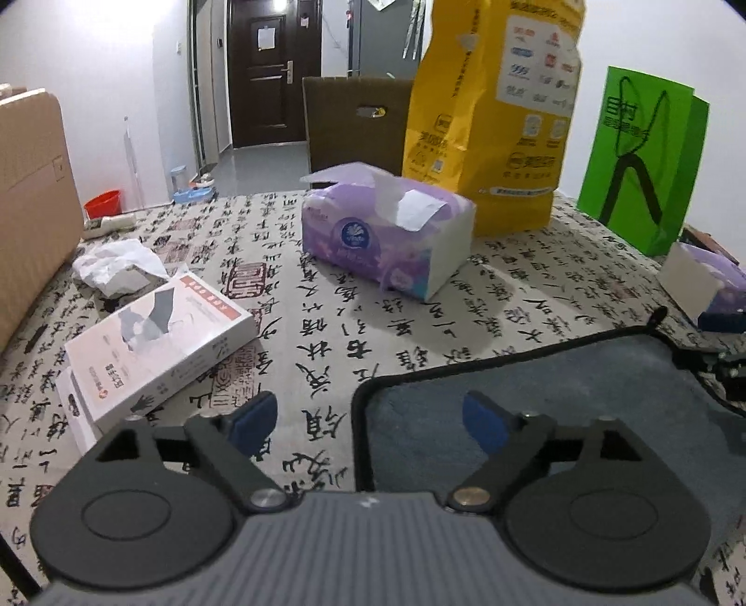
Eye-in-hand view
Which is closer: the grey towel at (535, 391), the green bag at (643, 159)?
The grey towel
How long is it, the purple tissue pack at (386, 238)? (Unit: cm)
15.5 cm
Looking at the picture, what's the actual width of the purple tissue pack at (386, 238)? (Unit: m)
0.088 m
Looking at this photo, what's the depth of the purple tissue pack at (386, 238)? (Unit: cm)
25.4 cm
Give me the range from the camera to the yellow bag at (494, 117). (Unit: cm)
27.0 cm
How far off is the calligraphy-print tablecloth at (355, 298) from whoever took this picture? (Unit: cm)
27.6 cm
